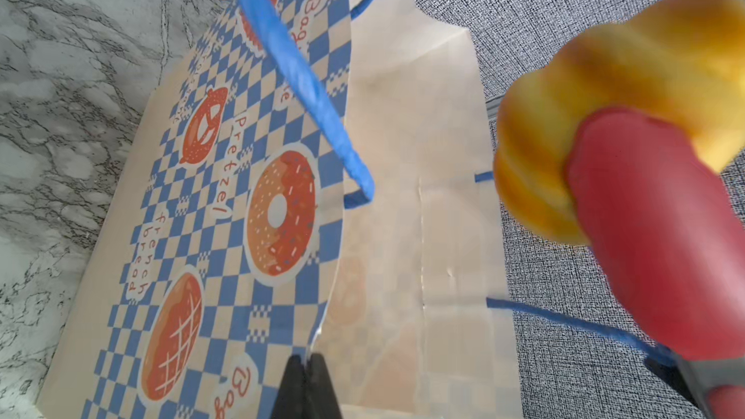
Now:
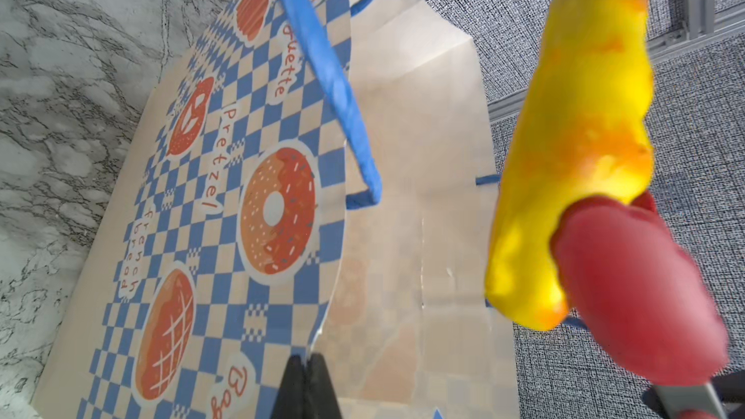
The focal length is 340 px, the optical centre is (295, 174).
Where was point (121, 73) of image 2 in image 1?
[121, 74]
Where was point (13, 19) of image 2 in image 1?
[13, 23]
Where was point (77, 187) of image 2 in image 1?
[78, 190]
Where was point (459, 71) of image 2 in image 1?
[456, 67]
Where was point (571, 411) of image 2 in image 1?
[576, 407]
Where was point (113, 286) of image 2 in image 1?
[120, 288]
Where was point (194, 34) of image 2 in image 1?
[194, 34]
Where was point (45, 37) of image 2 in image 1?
[45, 40]
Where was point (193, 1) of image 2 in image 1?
[193, 0]
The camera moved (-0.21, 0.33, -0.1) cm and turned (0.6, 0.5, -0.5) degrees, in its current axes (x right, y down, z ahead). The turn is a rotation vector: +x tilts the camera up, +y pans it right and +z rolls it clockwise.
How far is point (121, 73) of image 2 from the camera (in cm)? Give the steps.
In image 1: (121, 74)
Lens distortion: small
Without the rotation = (121, 74) rotated by (-0.6, -0.5, 0.5) degrees = (119, 76)
Disparity in y = 76 − 73 = 3 px, too small to triangulate
Estimated depth ≈ 33.8 cm
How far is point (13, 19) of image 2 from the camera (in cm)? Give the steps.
In image 1: (13, 23)
Lens distortion: small, but non-square pixels can throw off triangulation
Estimated depth ≈ 28.6 cm
